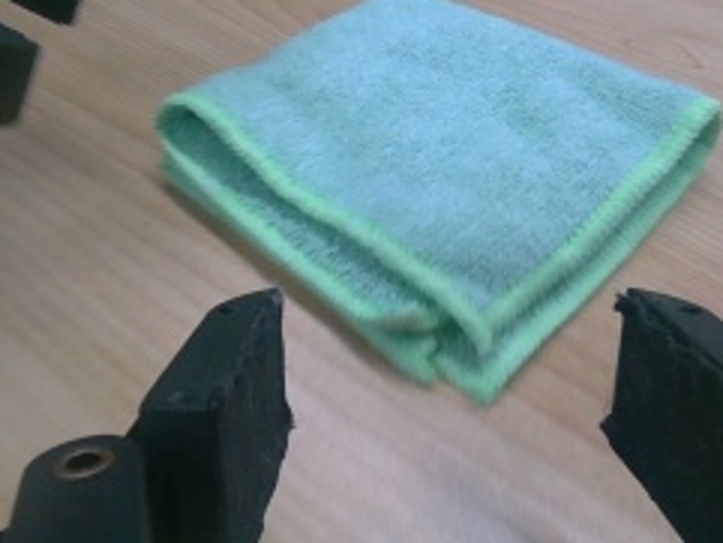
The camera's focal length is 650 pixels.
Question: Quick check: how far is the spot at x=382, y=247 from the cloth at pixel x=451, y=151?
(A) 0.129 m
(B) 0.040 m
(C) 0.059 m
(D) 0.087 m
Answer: (B) 0.040 m

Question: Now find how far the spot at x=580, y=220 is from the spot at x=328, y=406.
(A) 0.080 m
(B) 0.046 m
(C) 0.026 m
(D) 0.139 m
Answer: (A) 0.080 m

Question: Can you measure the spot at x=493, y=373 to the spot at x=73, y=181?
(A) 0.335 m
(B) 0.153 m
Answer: (B) 0.153 m

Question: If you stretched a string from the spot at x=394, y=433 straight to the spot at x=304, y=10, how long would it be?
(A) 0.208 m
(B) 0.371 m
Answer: (A) 0.208 m

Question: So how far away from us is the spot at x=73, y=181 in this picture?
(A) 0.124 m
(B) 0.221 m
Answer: (B) 0.221 m

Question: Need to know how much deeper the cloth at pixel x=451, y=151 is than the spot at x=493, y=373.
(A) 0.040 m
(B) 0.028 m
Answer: (B) 0.028 m

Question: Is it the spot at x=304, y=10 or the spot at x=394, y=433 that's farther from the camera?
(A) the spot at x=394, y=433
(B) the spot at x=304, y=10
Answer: (B) the spot at x=304, y=10

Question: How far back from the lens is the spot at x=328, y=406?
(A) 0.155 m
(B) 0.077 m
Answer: (A) 0.155 m

